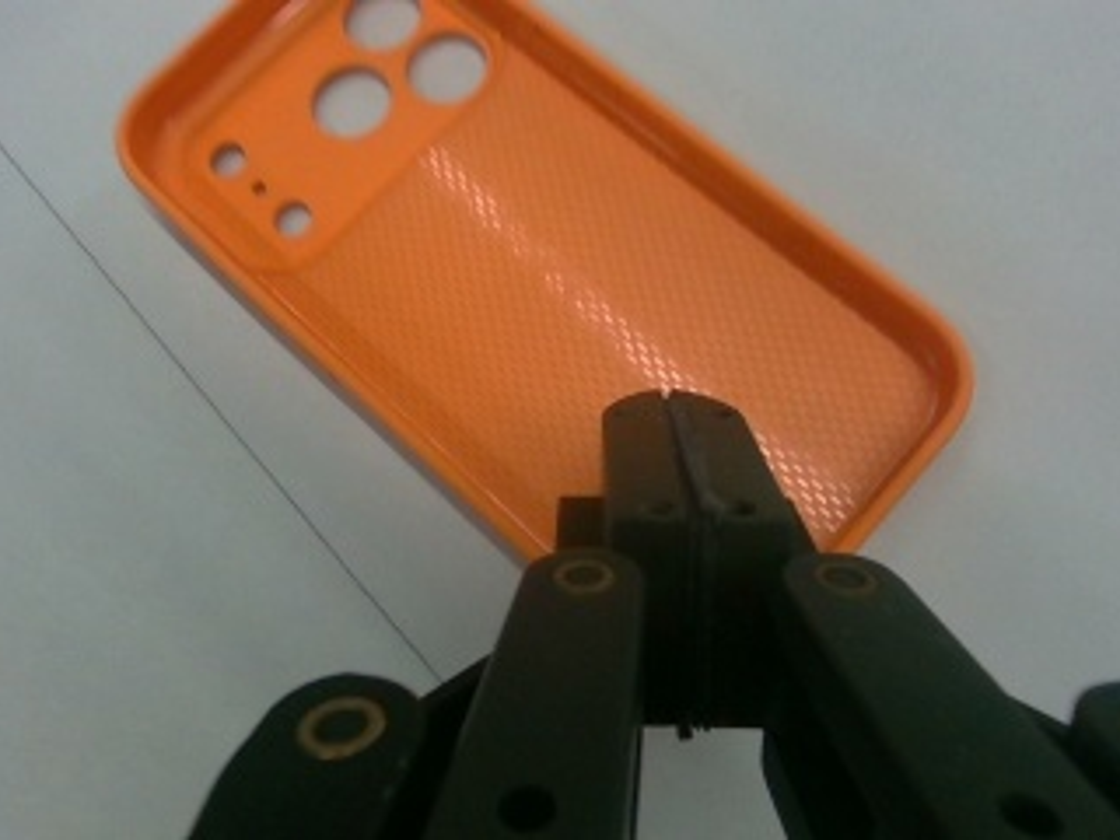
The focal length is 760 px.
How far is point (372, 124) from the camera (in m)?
0.15
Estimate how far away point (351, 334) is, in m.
0.14
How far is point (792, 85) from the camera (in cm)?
14.9
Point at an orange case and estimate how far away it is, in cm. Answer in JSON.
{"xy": [544, 264], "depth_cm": 14.3}
